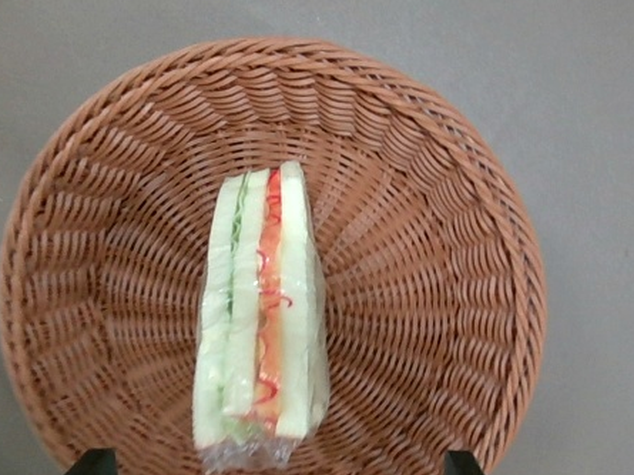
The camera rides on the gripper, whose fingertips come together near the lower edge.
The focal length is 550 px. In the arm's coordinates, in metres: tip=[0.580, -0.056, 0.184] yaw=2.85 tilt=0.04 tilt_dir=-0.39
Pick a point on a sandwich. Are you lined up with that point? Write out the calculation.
Sandwich: pixel (260, 317)
Spot straight below the gripper: (301, 379)
Offset right in the image ≈ -0.020 m
Offset up in the image ≈ 0.023 m
Image right, in the arm's axes = (cos(yaw), sin(yaw)) = (cos(2.85), sin(2.85)) = (-0.958, 0.287)
Image up, in the arm's axes = (-sin(yaw), cos(yaw)) = (-0.287, -0.958)
Move = offset right × image right + offset up × image up = -0.020 × (-0.958, 0.287) + 0.023 × (-0.287, -0.958) = (0.013, -0.028) m
Target = tip + move = (0.580, -0.056) + (0.013, -0.028) = (0.593, -0.084) m
Distance to move = √(0.013² + (-0.028)²) = 0.031 m
Lined up (within 0.02 m)? 0.031 ≥ 0.02, so no
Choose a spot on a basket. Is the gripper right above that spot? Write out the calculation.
Basket: pixel (449, 287)
Spot straight below the gripper: (301, 379)
Offset right in the image ≈ 0.080 m
Offset up in the image ≈ 0.021 m
Image right, in the arm's axes = (cos(yaw), sin(yaw)) = (cos(2.85), sin(2.85)) = (-0.958, 0.287)
Image up, in the arm's axes = (-sin(yaw), cos(yaw)) = (-0.287, -0.958)
Move = offset right × image right + offset up × image up = 0.080 × (-0.958, 0.287) + 0.021 × (-0.287, -0.958) = (-0.083, 0.003) m
Target = tip + move = (0.580, -0.056) + (-0.083, 0.003) = (0.497, -0.053) m
Distance to move = √((-0.083)² + 0.003²) = 0.083 m
Lined up (within 0.02 m)? 0.083 ≥ 0.02, so no
